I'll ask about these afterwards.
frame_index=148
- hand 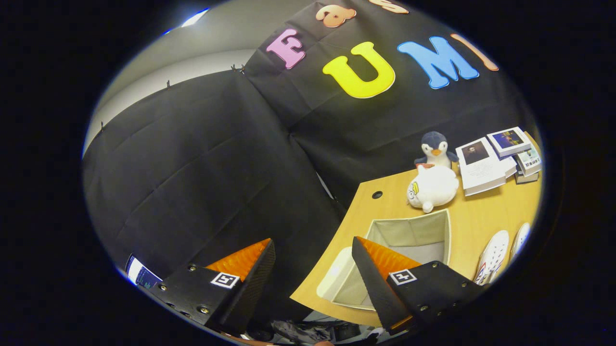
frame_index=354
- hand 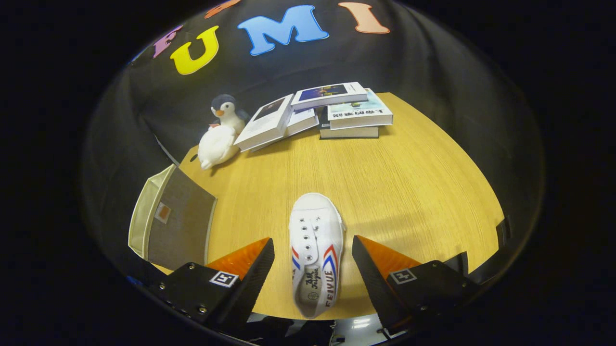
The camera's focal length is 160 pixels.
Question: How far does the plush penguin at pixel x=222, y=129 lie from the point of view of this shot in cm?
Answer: 45.6 cm

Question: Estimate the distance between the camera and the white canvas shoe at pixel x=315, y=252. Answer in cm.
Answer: 19.9 cm

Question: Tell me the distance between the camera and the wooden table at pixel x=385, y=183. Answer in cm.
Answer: 29.8 cm

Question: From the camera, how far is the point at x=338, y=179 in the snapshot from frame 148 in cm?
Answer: 111.3 cm

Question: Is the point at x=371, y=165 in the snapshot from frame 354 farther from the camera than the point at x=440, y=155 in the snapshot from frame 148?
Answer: no

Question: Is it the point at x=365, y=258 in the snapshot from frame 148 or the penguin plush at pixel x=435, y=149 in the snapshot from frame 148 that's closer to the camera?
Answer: the point at x=365, y=258 in the snapshot from frame 148

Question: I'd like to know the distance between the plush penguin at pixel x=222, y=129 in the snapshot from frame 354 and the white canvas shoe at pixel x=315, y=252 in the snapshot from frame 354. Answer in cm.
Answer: 51.1 cm

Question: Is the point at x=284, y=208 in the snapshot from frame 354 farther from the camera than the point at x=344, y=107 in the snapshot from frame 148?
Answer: no

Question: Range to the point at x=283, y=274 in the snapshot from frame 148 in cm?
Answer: 75.2 cm

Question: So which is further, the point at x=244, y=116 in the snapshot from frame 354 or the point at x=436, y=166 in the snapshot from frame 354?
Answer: the point at x=244, y=116 in the snapshot from frame 354

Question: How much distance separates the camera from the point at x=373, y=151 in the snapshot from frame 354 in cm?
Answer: 35.6 cm

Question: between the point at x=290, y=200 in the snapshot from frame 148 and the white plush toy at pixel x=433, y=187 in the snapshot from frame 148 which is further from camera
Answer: the point at x=290, y=200 in the snapshot from frame 148

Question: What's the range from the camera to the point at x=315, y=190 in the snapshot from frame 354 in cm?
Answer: 33.6 cm

